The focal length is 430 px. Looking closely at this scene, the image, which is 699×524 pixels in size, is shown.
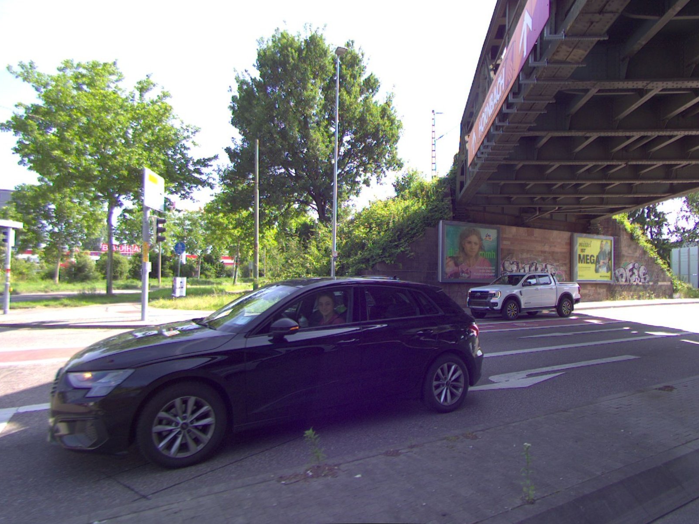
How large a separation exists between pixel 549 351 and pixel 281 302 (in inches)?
242

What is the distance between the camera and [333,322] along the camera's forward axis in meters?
4.07

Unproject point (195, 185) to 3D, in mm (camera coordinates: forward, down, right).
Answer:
(25497, -4240, -8831)

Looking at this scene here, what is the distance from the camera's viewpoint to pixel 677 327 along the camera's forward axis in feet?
37.8

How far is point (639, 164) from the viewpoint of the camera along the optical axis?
15669 millimetres

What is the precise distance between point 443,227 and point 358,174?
15.1 m

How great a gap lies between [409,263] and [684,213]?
45.3m

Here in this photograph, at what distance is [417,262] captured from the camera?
19797 millimetres

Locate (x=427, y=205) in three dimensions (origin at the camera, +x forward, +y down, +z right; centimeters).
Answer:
(2078, -262, 380)

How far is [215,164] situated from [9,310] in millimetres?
14748

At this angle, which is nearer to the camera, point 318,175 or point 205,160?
point 205,160

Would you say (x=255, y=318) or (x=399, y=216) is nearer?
(x=255, y=318)

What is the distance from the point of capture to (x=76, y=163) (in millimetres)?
22175

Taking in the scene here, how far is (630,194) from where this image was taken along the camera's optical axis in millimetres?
21428

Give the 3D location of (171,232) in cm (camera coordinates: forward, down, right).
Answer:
(7097, -459, -2847)

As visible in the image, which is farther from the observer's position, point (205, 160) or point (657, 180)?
point (205, 160)

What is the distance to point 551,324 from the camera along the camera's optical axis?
12.9 m

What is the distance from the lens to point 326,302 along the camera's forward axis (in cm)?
439

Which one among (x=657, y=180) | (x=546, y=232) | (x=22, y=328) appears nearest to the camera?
(x=22, y=328)

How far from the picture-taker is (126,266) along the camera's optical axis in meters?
68.0

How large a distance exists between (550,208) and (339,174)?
1332cm

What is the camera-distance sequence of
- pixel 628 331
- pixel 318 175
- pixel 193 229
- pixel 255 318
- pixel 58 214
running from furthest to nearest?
pixel 193 229 → pixel 58 214 → pixel 318 175 → pixel 628 331 → pixel 255 318

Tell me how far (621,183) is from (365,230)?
11820mm
